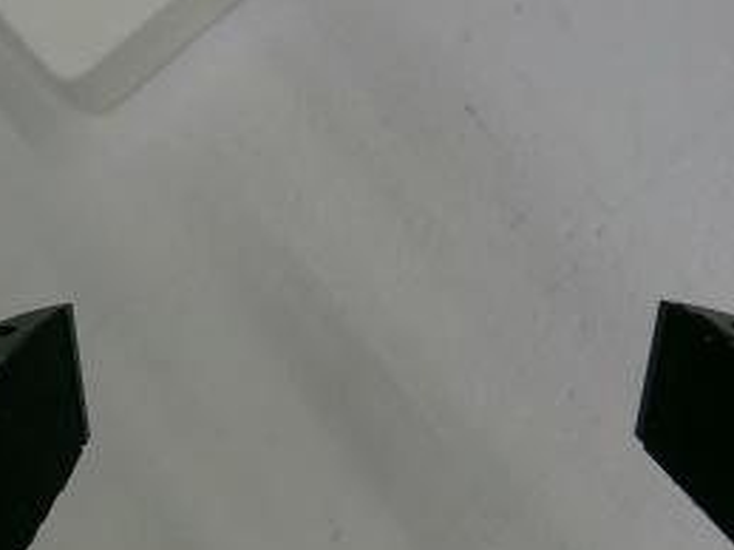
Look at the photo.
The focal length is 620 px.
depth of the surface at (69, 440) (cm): 9.2
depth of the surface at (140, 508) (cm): 20.4
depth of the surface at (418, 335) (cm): 21.9
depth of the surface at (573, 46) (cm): 23.6
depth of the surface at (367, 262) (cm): 22.0
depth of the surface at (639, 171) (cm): 23.3
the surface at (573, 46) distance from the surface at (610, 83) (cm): 1.9
